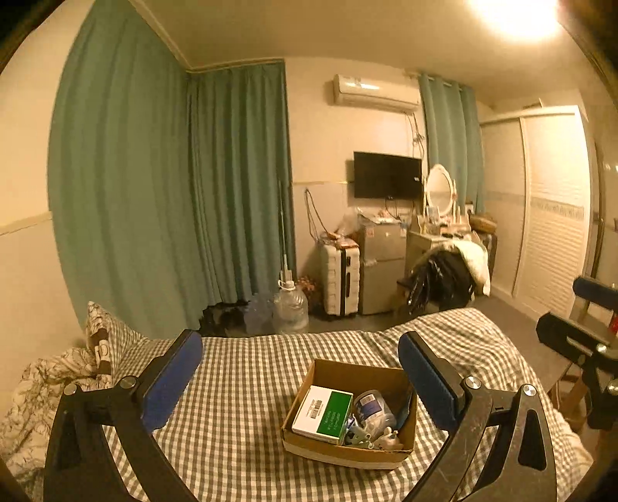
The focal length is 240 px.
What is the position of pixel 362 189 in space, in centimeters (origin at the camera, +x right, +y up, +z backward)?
(57.4, 68.3, -205.6)

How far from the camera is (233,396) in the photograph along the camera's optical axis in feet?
1.597

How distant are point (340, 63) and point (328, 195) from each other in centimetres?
143.7

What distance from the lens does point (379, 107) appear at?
187.1 centimetres

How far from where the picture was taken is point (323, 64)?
5.619 feet

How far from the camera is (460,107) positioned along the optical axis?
5.887ft

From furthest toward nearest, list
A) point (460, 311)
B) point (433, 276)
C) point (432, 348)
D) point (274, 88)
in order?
point (274, 88), point (433, 276), point (460, 311), point (432, 348)

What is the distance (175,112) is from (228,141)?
602 millimetres

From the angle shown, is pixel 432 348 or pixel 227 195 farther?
pixel 227 195

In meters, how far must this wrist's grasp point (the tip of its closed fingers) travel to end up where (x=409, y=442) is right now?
0.342

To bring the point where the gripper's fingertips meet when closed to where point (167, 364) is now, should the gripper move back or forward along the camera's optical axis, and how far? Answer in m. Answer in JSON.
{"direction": "back", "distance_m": 0.055}

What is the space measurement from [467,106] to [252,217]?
2.810 metres

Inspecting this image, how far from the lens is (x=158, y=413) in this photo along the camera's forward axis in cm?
6.2

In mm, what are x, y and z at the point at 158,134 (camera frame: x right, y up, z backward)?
(-967, 890, -1248)

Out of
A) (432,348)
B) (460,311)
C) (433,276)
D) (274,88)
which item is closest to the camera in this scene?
(432,348)

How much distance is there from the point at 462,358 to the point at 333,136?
2055 mm

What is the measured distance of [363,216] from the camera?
1991 millimetres

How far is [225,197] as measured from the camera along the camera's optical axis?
2071 mm

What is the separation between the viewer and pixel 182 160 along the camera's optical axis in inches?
68.77

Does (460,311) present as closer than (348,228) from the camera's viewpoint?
Yes

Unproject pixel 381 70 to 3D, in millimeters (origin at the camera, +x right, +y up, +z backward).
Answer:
(837, 1994, -1738)

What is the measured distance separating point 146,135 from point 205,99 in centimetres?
102.1

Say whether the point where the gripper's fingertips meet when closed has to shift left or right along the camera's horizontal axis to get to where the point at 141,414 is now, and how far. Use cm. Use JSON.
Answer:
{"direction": "left", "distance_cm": 4.9}

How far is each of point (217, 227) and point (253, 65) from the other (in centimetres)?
169.6

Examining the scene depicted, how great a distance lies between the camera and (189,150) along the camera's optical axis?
1828 mm

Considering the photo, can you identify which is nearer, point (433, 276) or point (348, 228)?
point (433, 276)

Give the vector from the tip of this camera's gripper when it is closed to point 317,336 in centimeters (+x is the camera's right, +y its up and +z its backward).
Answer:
(5.5, -18.6, -57.1)
